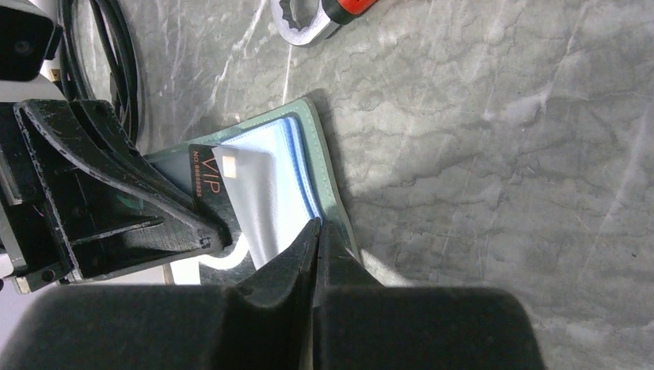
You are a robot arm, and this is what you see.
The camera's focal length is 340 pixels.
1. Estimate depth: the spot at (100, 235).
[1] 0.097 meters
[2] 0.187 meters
2
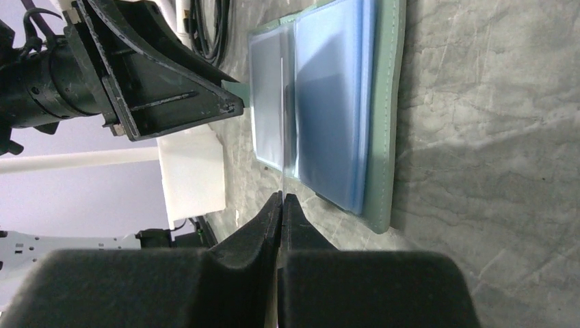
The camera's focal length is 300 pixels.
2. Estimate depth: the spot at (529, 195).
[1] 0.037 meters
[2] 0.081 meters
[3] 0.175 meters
2
